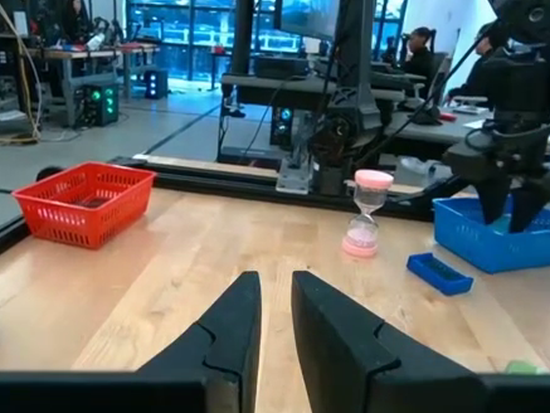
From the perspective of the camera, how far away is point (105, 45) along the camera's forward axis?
13.609ft

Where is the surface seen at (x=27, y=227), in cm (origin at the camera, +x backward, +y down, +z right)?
(-45.4, 2.5, -29.4)

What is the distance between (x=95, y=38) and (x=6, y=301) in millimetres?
4450

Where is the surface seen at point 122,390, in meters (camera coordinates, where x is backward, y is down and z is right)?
(-0.034, 0.016, -0.013)

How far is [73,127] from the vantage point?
13.312 feet

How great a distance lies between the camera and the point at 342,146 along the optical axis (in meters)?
0.608

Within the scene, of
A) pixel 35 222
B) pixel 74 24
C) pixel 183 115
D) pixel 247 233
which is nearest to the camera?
pixel 35 222

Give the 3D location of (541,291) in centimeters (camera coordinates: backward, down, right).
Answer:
(-47.4, 9.4, 29.2)

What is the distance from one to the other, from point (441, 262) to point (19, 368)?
430 millimetres

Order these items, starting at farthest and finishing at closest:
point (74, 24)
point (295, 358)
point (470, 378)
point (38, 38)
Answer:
point (74, 24) → point (38, 38) → point (295, 358) → point (470, 378)

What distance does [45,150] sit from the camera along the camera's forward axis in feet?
11.207

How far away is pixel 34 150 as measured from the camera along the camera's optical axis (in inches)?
133.78

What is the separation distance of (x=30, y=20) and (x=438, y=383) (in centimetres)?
438.9

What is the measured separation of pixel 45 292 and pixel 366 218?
365 millimetres

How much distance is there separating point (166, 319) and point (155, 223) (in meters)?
0.200

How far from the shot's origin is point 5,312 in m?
0.330

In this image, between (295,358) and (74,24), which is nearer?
(295,358)

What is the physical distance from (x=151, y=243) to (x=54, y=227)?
0.110 m

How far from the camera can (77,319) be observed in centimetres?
33.6

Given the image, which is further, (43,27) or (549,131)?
(43,27)

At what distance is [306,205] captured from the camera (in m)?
0.640

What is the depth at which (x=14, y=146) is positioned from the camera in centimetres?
342.7

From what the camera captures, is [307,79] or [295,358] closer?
[295,358]
